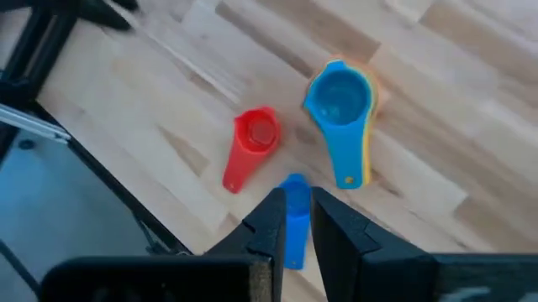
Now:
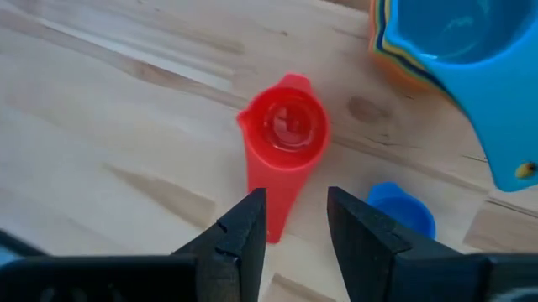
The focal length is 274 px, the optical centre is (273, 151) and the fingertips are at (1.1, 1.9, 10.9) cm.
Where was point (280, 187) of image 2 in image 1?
[245, 159]
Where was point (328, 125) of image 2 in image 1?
[277, 136]
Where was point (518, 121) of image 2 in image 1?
[348, 157]
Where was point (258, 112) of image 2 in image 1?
[246, 120]
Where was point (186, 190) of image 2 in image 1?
[195, 149]
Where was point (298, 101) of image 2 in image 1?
[267, 120]
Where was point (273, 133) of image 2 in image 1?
[251, 133]
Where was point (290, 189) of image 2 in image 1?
[250, 162]
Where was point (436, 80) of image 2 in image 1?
[321, 129]
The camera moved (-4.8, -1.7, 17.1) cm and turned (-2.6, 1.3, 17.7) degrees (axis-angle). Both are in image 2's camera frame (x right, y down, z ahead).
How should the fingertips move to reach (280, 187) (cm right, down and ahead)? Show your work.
In image 1: (245, 159)
Lens distortion: small
Without the rotation = (245, 159) rotated by (2.6, -1.3, -17.7) degrees = (241, 156)
Disparity in x = 241 - 280 = -39 px
Pixels from centre = 241 - 273 = -32 px
Depth = (focal length * move right - pixels from centre * move ahead) / disparity = (274 * (-4.8) - (-32) * 17.1) / (-39) = (-1315.2 - (-547.2)) / (-39) = -768 / (-39) = 19.7 cm
Right of the camera = (x - centre x) * depth / focal length = (280 - 273) * 19.7 / 274 = 0.5 cm
Down from the camera = (y - centre y) * depth / focal length = (187 - 151) * 19.7 / 274 = 2.6 cm
Offset = (right, down, depth) - fingertips = (0.5, 2.6, 19.7) - (1.1, 1.9, 10.9) = (-0.6, 0.7, 8.8) cm
Between the fingers? no
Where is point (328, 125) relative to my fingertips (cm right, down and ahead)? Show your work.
In image 1: (277, 136)
Lens distortion: small
Without the rotation = (277, 136) rotated by (2.6, -1.3, -17.7) degrees = (264, 124)
Disparity in x = 264 - 328 = -64 px
Pixels from centre = 264 - 273 = -9 px
Depth = (focal length * move right - pixels from centre * move ahead) / disparity = (274 * (-4.8) - (-9) * 17.1) / (-64) = (-1315.2 - (-153.9)) / (-64) = -1161.3 / (-64) = 18.1 cm
Right of the camera = (x - centre x) * depth / focal length = (328 - 273) * 18.1 / 274 = 3.6 cm
Down from the camera = (y - centre y) * depth / focal length = (125 - 151) * 18.1 / 274 = -1.7 cm
Offset = (right, down, depth) - fingertips = (3.6, -1.7, 18.1) - (1.1, 1.9, 10.9) = (2.5, -3.6, 7.2) cm
Between the fingers? no
